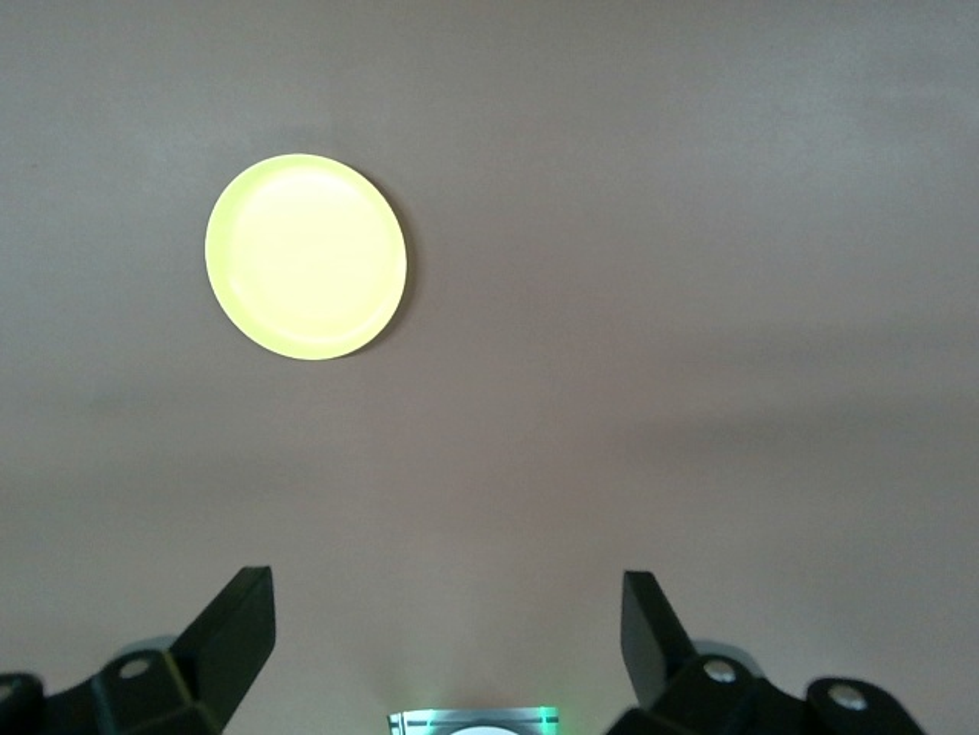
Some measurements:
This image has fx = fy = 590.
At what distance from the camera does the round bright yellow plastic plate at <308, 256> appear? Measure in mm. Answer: 549 mm.
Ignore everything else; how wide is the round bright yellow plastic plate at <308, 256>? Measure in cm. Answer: 18.6 cm.
